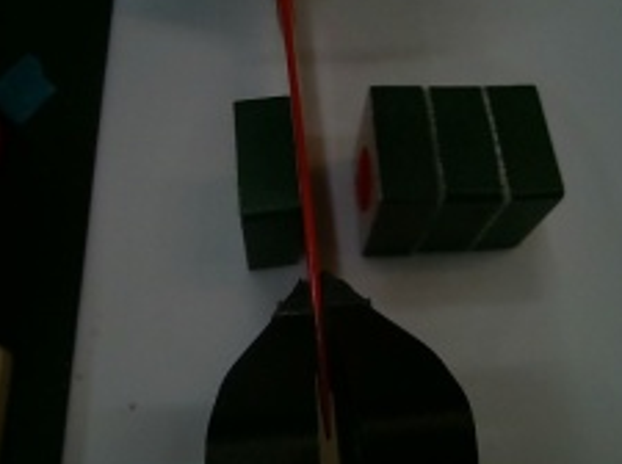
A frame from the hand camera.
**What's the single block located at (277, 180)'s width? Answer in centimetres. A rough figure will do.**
I'd estimate 2 cm.

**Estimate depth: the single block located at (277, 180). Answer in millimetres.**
About 146 mm from the camera.

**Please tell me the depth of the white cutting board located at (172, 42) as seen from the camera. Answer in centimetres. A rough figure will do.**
Looks like 21 cm.

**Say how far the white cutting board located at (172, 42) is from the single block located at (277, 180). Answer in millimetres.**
About 107 mm apart.

